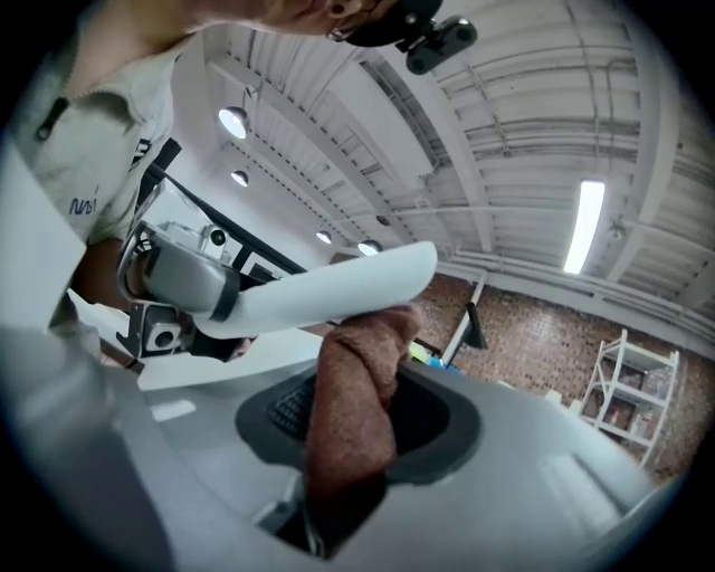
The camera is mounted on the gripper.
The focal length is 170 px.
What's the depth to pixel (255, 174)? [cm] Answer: 449.1 centimetres.
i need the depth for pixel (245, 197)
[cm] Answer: 453.5 centimetres.
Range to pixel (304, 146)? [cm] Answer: 285.2 centimetres.
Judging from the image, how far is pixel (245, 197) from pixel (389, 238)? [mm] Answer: 4784 millimetres.
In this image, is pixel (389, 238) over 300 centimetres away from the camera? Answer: Yes.
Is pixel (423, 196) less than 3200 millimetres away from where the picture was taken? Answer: Yes.
